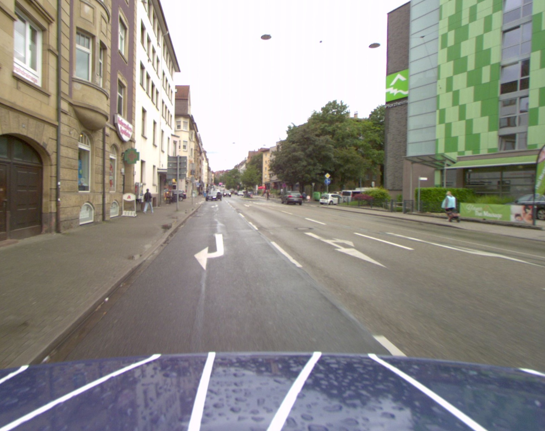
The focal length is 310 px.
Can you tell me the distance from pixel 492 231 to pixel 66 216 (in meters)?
17.7

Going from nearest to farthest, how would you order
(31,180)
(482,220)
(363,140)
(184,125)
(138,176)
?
1. (31,180)
2. (138,176)
3. (482,220)
4. (184,125)
5. (363,140)

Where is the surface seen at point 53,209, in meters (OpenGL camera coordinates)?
(-6.84, 0.16, -8.57)

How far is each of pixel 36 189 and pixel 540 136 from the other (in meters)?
30.9

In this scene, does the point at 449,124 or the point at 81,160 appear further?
the point at 449,124

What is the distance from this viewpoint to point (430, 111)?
31222 mm

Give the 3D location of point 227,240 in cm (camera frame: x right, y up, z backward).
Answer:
(-158, -82, -1028)

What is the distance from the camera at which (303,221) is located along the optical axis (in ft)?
55.2

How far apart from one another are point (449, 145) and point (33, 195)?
31.3 m

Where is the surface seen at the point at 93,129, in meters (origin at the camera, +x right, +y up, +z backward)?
(-6.89, 3.27, -10.71)

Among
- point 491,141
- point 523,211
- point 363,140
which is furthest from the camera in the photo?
point 363,140

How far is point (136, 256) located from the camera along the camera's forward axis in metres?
7.55

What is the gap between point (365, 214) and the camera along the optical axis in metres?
24.5

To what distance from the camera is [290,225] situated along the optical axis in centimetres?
1436

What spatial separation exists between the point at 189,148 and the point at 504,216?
137ft

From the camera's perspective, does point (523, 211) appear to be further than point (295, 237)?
Yes

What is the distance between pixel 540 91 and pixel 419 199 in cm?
1067

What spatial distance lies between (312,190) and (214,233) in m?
45.5

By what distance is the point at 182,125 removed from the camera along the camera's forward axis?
4786cm

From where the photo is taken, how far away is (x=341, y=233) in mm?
12438

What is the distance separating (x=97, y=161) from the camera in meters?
12.0

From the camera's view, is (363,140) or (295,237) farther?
(363,140)

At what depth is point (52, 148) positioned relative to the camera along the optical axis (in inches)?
329
